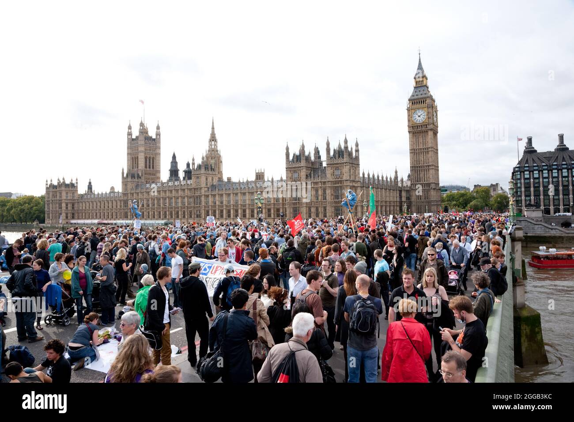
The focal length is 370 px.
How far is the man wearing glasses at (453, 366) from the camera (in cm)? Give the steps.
Opposite edges: (454, 350), (454, 382)
Physical size: about 27.9 cm
Size in the image = 382 - 350 = 32 px
Distance from the camera = focal length * physical size / size in the image = 370 * 27.9 / 32 = 322.6 cm
